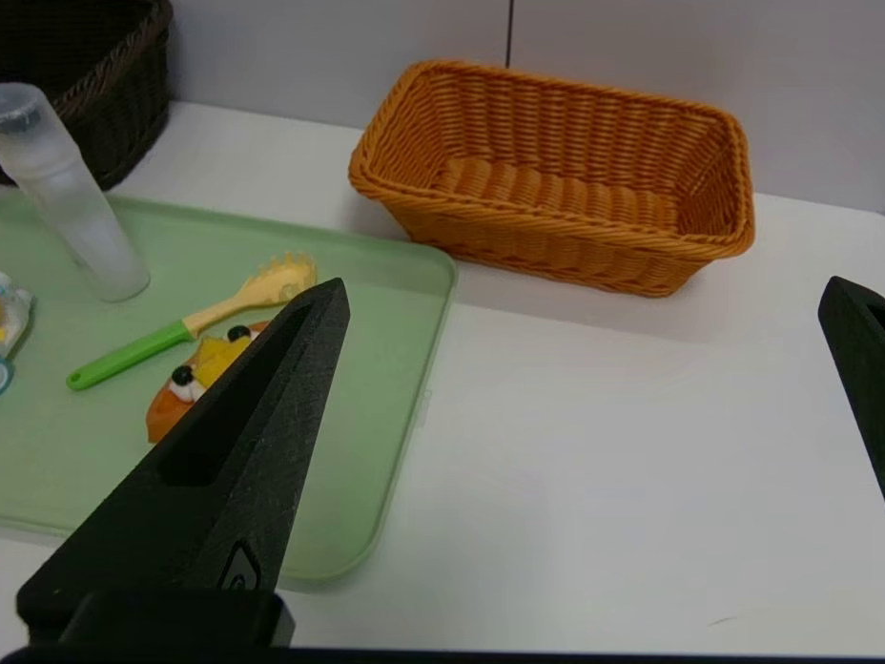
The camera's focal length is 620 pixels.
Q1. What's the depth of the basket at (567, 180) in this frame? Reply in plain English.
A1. Looking through the camera, the basket at (567, 180) is about 57.1 centimetres away.

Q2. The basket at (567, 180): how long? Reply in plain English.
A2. The longest side of the basket at (567, 180) is approximately 28.7 centimetres.

